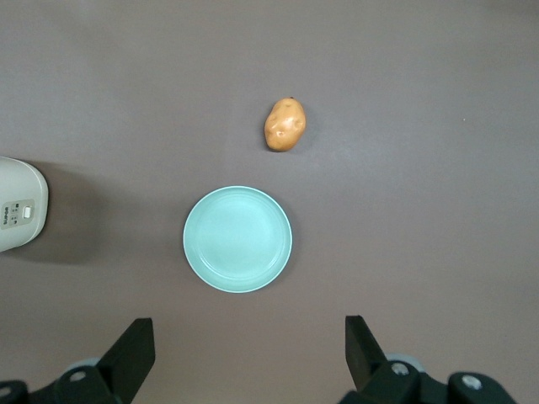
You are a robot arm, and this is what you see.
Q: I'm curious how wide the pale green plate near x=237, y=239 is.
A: 20.0 cm
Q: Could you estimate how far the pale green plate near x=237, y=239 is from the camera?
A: 60.7 cm
